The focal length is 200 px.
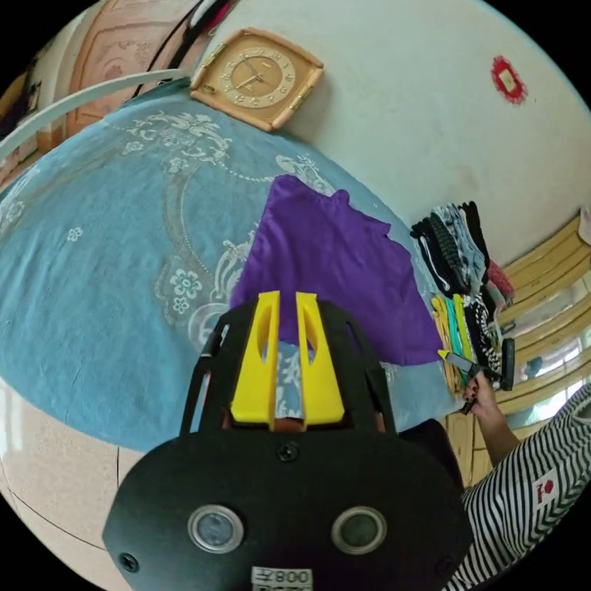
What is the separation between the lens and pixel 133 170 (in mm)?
247

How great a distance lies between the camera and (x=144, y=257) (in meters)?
0.215

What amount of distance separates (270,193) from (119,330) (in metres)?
0.402

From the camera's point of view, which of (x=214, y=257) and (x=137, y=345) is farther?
(x=214, y=257)

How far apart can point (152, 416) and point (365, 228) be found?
650mm

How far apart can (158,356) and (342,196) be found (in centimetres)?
61.2

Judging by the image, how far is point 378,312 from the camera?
1.468ft

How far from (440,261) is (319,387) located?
3.603ft

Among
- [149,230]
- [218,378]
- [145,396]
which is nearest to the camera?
[218,378]

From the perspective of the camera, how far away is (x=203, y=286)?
0.252 metres

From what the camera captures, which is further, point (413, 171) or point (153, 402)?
point (413, 171)

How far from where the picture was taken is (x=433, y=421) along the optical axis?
438 millimetres

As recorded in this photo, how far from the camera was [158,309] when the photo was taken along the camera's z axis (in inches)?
7.99

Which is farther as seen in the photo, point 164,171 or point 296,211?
point 296,211

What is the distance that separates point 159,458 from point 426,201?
1.357 m

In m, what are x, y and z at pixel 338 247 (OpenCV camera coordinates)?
(0.100, -0.111, 0.456)

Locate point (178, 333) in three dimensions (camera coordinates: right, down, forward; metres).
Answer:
(-0.137, 0.044, 0.207)

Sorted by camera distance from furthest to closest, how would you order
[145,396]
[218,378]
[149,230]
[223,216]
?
1. [223,216]
2. [149,230]
3. [145,396]
4. [218,378]

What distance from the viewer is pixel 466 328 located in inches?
24.07

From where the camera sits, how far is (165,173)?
28.9 cm

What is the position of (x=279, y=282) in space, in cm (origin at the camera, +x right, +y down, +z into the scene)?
(-2.5, -2.2, 31.8)

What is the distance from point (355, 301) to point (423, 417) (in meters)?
0.399

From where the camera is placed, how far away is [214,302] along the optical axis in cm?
25.3
